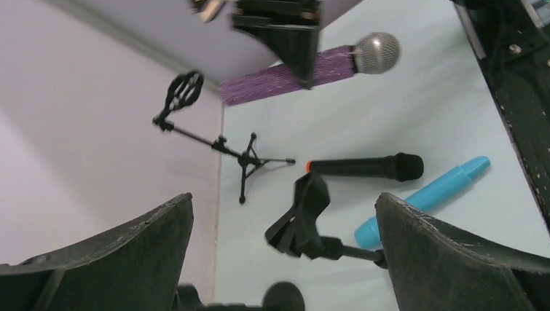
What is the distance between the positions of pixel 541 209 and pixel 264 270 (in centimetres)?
52.2

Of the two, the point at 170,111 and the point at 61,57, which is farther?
the point at 61,57

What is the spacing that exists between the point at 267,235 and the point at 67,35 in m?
0.818

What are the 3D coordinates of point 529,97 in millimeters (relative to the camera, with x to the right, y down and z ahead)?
(372, -84, 440)

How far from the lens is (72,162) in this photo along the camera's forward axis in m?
0.706

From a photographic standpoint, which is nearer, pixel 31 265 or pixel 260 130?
pixel 31 265

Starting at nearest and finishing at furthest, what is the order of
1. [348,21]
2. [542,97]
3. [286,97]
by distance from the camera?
[542,97], [348,21], [286,97]

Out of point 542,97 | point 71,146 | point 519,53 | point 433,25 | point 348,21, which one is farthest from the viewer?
point 348,21

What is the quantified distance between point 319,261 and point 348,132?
272 mm

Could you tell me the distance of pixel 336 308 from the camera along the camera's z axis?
552mm

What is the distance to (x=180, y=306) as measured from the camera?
48.0 cm

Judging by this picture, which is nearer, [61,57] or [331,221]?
[331,221]

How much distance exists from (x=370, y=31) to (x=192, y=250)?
69.6 centimetres

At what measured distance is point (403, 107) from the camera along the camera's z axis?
587mm

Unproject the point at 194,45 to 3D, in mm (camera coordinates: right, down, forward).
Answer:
(-243, -332, 961)

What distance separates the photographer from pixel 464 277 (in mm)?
73

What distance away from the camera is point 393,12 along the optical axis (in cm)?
68.0

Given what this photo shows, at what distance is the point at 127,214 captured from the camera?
75.3cm

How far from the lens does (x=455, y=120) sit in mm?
508

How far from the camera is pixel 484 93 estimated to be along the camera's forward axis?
0.490m

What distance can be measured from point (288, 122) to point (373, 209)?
338 mm

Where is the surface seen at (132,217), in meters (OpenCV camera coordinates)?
(-0.338, 0.148, 0.756)

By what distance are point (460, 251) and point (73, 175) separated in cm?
78.9
